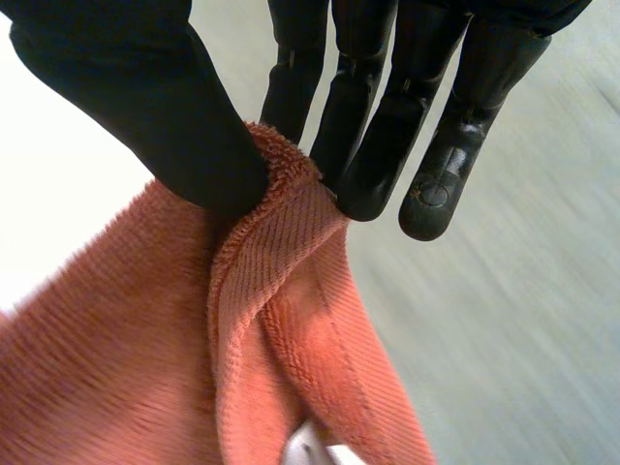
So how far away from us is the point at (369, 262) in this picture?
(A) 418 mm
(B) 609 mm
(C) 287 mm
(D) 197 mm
B
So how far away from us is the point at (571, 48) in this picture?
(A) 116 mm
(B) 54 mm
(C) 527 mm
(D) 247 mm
C
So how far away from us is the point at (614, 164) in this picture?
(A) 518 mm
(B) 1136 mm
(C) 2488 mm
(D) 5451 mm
A
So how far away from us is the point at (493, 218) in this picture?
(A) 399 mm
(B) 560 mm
B
